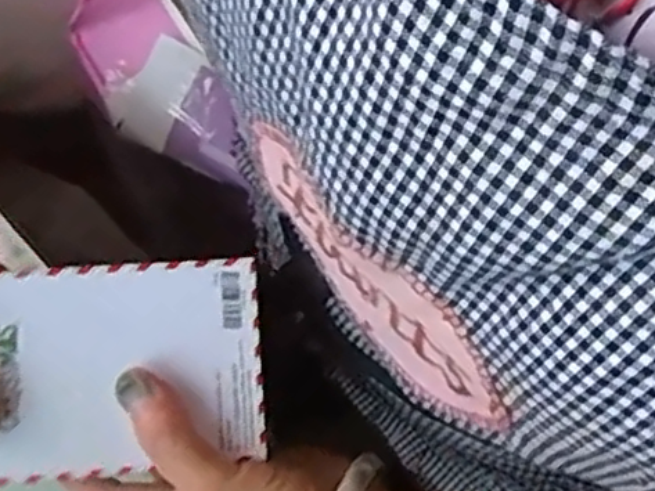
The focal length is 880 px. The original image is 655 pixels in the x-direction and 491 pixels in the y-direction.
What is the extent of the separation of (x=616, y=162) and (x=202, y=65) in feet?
2.037

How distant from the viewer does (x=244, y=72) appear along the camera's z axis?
0.244 meters

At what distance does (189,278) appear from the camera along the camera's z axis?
35.9 cm

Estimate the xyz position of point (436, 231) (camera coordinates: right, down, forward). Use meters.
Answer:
(0.024, -0.003, 0.192)

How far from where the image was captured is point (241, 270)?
0.362m

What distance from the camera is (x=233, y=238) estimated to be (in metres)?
0.881

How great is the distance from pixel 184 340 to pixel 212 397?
25mm

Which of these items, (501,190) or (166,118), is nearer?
(501,190)

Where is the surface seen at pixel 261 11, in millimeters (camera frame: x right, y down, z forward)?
(-16, -58, 219)

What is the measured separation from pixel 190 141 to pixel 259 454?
1.402 ft

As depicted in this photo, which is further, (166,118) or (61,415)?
(166,118)

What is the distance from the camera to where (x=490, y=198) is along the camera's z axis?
0.572 ft

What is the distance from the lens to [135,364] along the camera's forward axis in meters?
0.353

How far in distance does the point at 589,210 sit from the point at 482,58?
34mm

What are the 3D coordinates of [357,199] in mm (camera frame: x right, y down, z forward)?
(7, -11, 207)

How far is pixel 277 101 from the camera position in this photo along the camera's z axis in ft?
0.765

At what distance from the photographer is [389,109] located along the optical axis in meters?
0.180

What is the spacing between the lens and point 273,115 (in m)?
0.242

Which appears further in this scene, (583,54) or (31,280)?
(31,280)

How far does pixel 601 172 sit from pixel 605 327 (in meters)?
0.038

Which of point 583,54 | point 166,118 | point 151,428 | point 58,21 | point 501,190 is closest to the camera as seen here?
point 583,54

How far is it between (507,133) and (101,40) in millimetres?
670

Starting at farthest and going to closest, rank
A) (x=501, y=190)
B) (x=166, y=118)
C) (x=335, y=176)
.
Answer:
(x=166, y=118)
(x=335, y=176)
(x=501, y=190)
